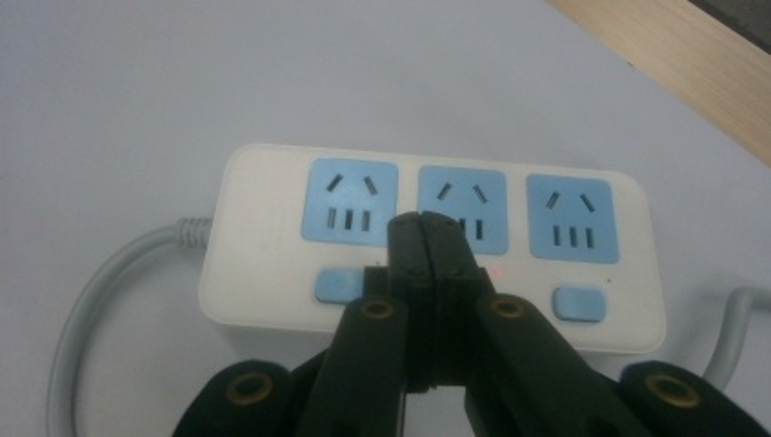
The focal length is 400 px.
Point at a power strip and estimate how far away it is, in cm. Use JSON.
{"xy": [555, 223], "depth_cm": 14.9}
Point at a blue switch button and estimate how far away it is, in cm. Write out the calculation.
Location: (577, 303)
Opposite edges: (553, 304), (604, 304)
Apparent size = 604 - 553 = 51 px
Real size ≈ 1.8 cm
Depth = focal length * real size / apparent size = 400 * 1.8 / 51 = 14.1 cm
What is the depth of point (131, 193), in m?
0.179
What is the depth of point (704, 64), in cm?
24.2
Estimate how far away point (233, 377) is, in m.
0.059
